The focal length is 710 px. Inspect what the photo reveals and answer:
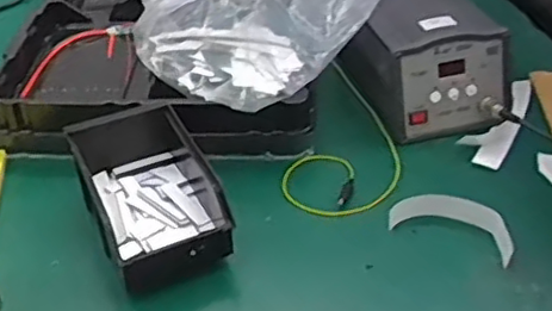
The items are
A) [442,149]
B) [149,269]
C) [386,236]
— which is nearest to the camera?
[149,269]

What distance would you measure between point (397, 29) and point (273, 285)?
0.302 m

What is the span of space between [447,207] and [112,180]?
309 millimetres

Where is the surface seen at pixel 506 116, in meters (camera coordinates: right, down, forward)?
(0.228, -0.040, 0.723)

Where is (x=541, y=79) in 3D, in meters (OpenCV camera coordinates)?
(0.301, -0.087, 0.828)

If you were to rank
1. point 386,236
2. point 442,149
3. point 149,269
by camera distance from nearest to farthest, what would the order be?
1. point 149,269
2. point 386,236
3. point 442,149

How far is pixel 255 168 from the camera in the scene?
0.715 m

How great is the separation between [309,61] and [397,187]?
152mm

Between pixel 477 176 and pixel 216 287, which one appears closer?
pixel 216 287

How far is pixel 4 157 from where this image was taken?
73.2 centimetres

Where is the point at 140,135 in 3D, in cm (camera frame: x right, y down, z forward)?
(-14.5, -2.2, 75.3)

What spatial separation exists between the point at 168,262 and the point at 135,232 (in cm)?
5.9

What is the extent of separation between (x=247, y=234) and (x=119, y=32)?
14.23 inches

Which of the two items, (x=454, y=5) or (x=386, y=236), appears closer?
(x=386, y=236)

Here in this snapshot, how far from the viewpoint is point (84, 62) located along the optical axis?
800 mm

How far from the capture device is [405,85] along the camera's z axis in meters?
0.726

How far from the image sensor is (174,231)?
62.2 cm

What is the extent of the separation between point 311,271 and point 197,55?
0.264m

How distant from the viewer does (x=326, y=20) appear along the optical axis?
754 mm

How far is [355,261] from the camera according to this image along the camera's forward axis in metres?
0.627

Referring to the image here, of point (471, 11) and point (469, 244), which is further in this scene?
point (471, 11)

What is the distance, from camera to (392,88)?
2.428 feet

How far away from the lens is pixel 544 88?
80.9 cm
